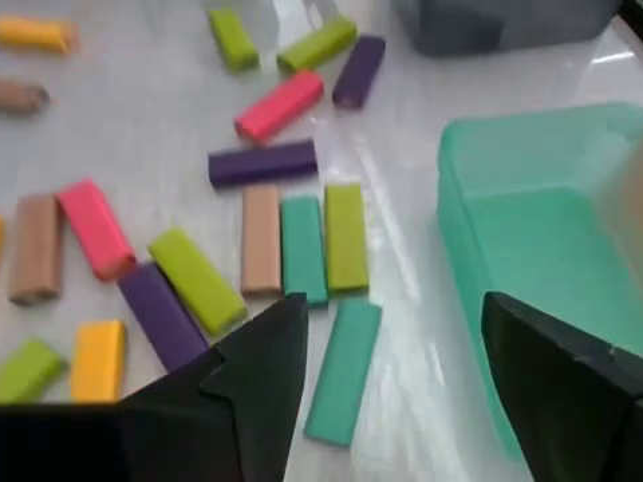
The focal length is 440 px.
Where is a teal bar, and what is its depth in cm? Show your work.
Location: (342, 371)
Opposite edges: (326, 442), (360, 298)
Size in the image = √((360 − 326)² + (442 − 298)²) = 148 px
Real size ≈ 7.8 cm
Distance = focal length × real size / size in the image = 440 × 7.8 / 148 = 23.2 cm
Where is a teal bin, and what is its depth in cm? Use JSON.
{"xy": [537, 255], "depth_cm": 28.3}
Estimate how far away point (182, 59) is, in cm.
38.8
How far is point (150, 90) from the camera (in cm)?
36.8
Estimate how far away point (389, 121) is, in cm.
34.8
